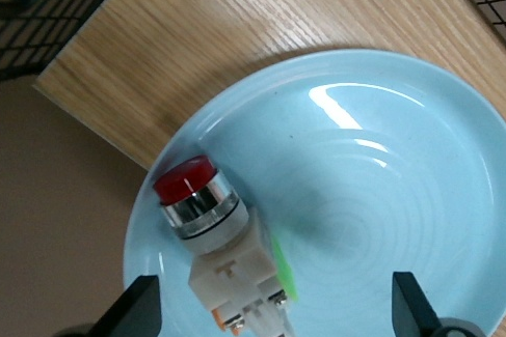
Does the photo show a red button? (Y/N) Y
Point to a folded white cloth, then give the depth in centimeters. no folded white cloth visible
